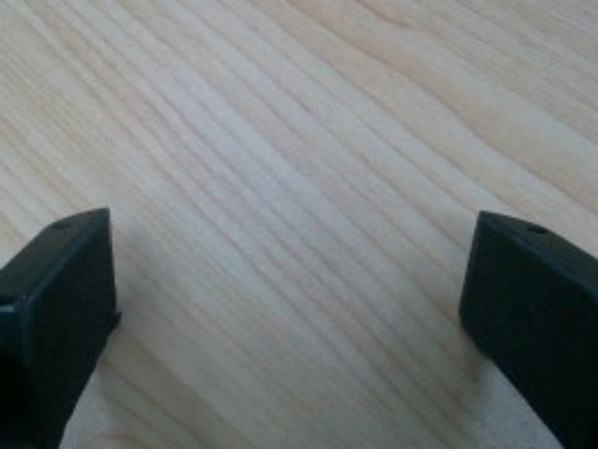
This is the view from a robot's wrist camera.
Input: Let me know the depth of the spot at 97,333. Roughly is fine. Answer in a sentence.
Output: Seen from the camera, the spot at 97,333 lies at a depth of 0.08 metres.
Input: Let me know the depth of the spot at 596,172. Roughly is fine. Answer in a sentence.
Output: Seen from the camera, the spot at 596,172 lies at a depth of 0.13 metres.
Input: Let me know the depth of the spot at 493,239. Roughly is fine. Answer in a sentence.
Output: Seen from the camera, the spot at 493,239 lies at a depth of 0.09 metres.
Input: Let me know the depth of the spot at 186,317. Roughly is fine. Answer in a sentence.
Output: Seen from the camera, the spot at 186,317 lies at a depth of 0.10 metres.
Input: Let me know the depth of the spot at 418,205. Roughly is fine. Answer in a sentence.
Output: Seen from the camera, the spot at 418,205 lies at a depth of 0.12 metres.
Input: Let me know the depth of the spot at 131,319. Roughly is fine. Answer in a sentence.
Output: Seen from the camera, the spot at 131,319 lies at a depth of 0.10 metres.
